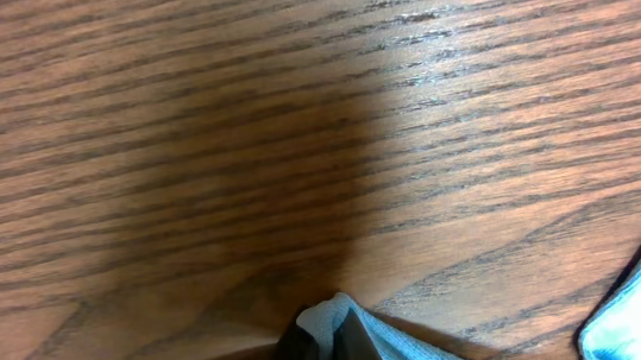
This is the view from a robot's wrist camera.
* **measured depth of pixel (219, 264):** 4 in
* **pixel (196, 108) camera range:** 4 in
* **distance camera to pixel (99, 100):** 4 in
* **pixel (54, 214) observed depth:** 4 in
